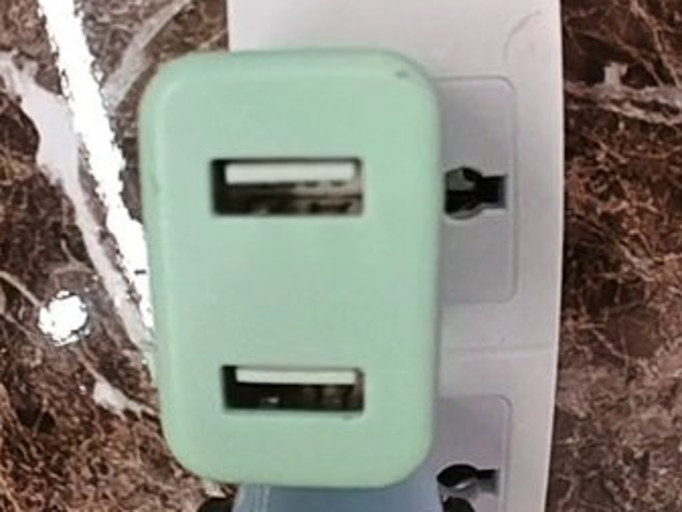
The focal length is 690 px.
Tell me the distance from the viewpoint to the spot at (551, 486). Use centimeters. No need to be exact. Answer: It's 15 centimeters away.
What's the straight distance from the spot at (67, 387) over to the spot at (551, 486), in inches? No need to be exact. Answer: Best guess: 4 inches.
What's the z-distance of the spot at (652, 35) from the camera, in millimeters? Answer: Maybe 121 millimeters.
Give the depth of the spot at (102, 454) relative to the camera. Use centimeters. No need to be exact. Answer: Somewhere near 15 centimeters.
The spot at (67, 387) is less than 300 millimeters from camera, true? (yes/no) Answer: yes
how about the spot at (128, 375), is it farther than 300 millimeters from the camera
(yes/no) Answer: no
